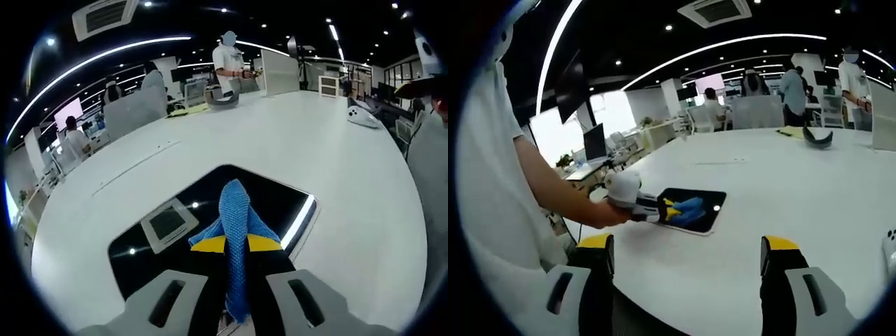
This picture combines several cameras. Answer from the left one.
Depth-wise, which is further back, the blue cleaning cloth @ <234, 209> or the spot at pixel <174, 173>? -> The spot at pixel <174, 173>, it's more distant.
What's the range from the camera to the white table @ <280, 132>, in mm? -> 341 mm.
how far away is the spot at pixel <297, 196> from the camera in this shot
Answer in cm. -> Around 16.2 cm.
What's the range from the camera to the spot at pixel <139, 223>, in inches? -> 6.1 in, roughly.
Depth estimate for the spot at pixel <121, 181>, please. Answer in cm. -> It's roughly 26.6 cm from the lens.
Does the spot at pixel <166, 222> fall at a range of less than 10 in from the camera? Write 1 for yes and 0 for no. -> 1
